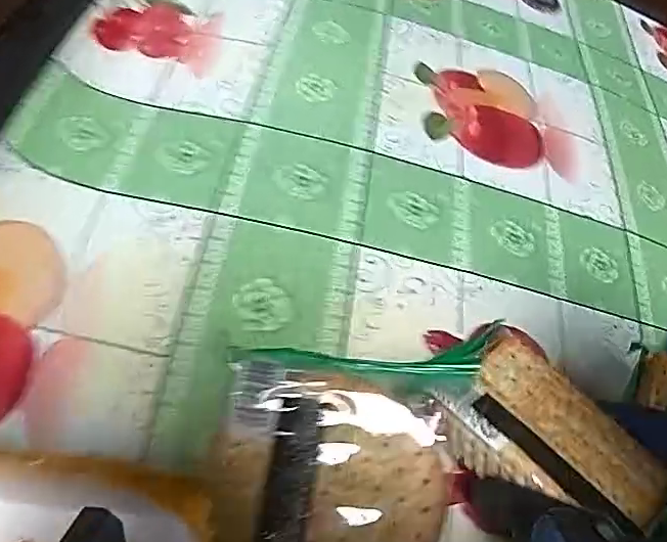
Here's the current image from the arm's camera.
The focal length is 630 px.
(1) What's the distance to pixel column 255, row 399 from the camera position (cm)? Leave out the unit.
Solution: 18.8
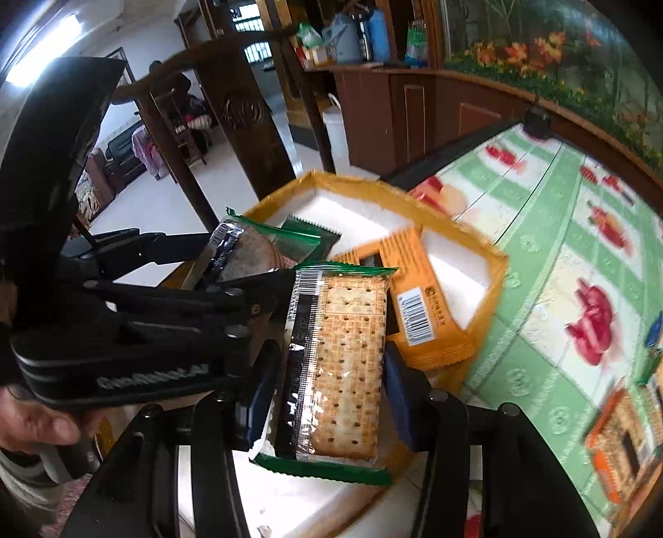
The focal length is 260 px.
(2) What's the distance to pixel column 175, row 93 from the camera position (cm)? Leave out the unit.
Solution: 162.1
